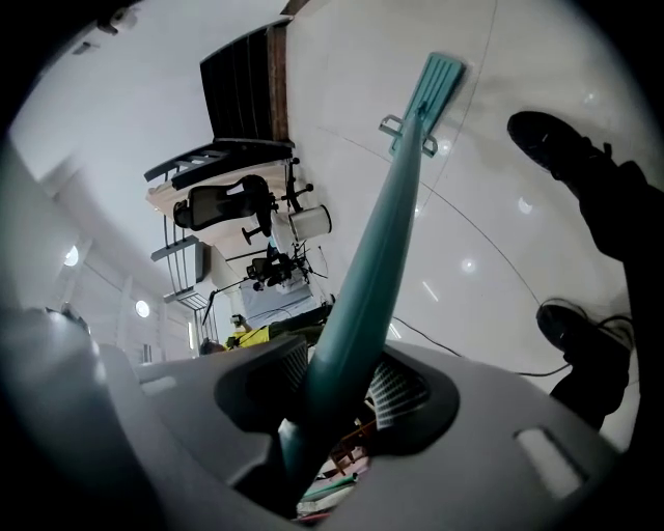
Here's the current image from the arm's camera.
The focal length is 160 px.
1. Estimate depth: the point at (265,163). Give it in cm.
Roughly 124.1 centimetres
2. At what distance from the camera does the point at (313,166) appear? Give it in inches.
Roughly 38.2 inches
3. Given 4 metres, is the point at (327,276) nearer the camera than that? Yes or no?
Yes
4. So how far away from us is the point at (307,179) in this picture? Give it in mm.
Roughly 1171 millimetres
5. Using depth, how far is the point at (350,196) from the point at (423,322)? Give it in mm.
Roughly 655 millimetres
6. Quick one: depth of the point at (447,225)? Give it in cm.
Roughly 35.7 centimetres
